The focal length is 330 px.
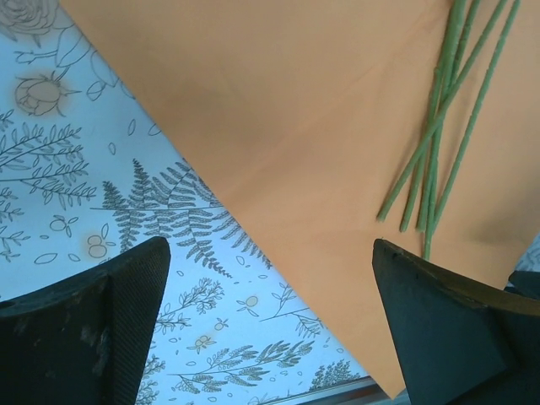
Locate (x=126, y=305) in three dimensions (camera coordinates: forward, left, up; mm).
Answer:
(107, 46, -33)

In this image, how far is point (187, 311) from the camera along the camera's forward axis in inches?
8.45

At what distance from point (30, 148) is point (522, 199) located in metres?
0.43

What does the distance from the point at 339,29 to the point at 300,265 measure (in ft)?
0.54

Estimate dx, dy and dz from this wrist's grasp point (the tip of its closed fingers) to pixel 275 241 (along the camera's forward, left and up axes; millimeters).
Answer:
(81, -5, -8)

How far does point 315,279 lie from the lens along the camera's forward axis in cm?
25.2

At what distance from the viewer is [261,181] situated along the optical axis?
0.711 feet

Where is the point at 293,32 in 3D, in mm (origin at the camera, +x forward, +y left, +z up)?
(204, -16, 106)

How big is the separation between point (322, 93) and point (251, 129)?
5.7 cm

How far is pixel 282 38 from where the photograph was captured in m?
0.20

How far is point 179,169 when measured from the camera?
193mm

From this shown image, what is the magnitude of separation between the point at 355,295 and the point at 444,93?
0.590ft

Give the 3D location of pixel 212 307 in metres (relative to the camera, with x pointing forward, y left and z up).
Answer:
(0.221, 0.037, -0.070)

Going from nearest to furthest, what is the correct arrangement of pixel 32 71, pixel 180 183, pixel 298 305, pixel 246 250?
1. pixel 32 71
2. pixel 180 183
3. pixel 246 250
4. pixel 298 305

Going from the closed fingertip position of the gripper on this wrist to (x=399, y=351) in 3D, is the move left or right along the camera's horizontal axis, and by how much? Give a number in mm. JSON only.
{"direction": "right", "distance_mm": 46}

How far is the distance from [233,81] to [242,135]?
32 millimetres

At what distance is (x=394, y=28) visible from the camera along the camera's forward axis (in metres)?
0.23

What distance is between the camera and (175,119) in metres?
0.19

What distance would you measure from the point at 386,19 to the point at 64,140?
8.67 inches

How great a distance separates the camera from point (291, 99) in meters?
0.21

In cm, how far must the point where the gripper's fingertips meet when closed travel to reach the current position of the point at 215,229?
7.0

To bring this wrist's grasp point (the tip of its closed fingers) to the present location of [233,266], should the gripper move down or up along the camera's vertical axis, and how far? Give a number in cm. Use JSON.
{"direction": "down", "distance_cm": 2.3}

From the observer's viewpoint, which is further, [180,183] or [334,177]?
[334,177]

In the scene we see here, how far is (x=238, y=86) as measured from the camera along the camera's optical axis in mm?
197

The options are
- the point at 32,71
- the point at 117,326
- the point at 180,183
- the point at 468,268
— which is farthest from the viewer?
the point at 468,268

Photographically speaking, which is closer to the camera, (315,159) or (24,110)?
(24,110)

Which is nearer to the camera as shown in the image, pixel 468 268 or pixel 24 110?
pixel 24 110
